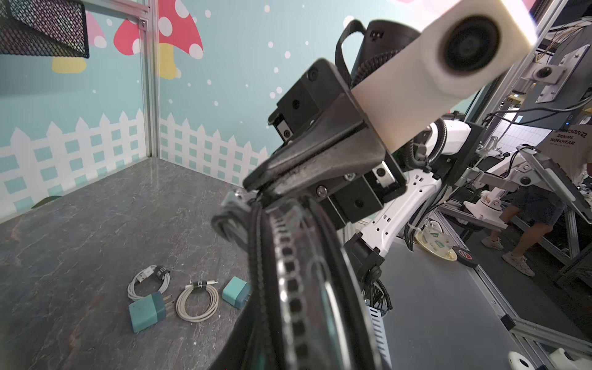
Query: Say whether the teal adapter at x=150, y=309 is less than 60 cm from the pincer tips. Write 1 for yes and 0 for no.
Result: 1
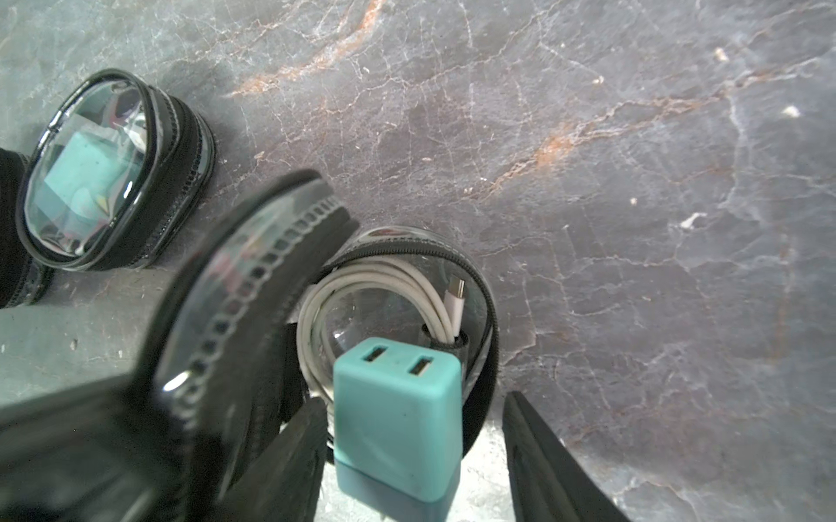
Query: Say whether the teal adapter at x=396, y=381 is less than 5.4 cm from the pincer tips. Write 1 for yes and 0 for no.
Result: 1
